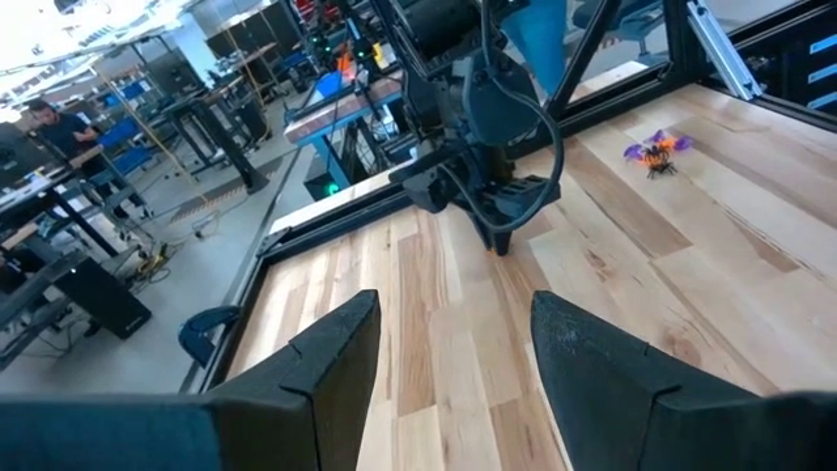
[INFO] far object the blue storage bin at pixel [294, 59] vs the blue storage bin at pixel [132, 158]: the blue storage bin at pixel [294, 59]
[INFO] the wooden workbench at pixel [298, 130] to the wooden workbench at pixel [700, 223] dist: 58.8 in
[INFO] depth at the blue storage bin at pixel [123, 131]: 183.0 in
